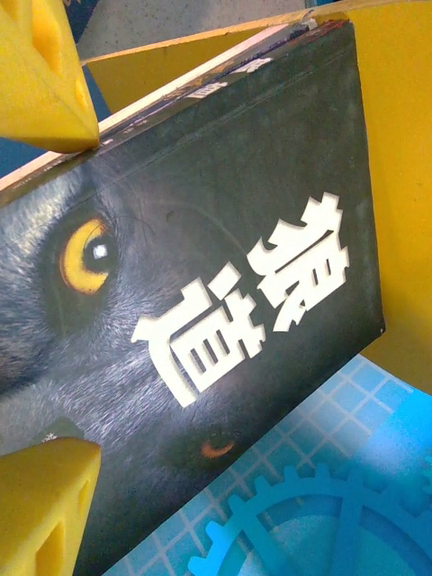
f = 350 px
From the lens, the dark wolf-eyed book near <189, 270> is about 112 mm away.
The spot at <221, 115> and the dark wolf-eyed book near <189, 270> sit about 46 mm from each other.
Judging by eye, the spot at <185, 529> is 396 mm from the camera.
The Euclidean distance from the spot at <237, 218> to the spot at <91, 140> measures 49 mm.
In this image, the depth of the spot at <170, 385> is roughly 127 mm.
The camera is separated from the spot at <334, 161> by 127 mm.
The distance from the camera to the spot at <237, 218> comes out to 115 mm.
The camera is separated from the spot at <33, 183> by 83 mm.
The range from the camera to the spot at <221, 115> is 99 mm.
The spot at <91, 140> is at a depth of 87 mm.
